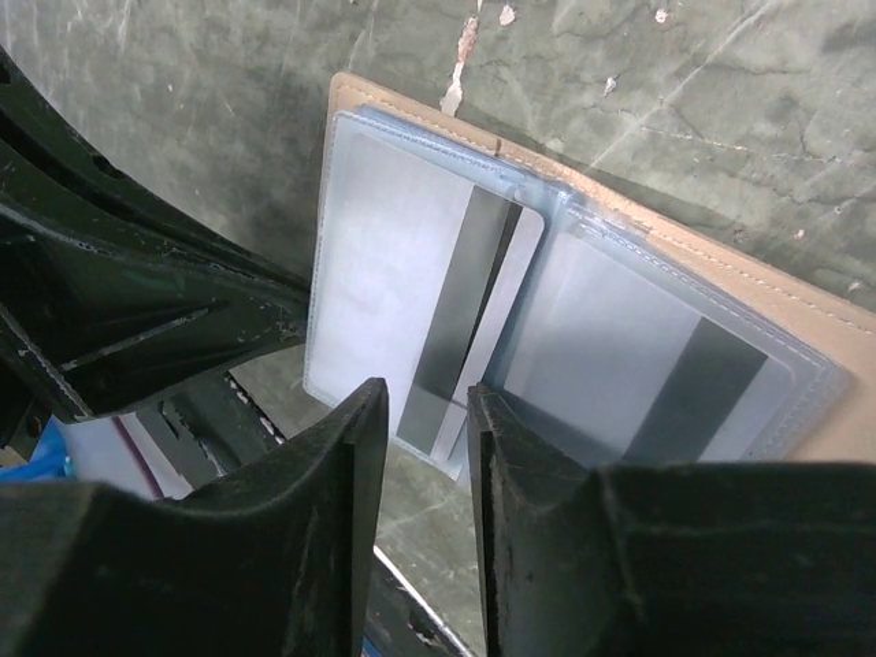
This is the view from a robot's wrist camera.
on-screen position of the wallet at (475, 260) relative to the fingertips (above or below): Above.
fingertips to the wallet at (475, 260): 3.8 cm.
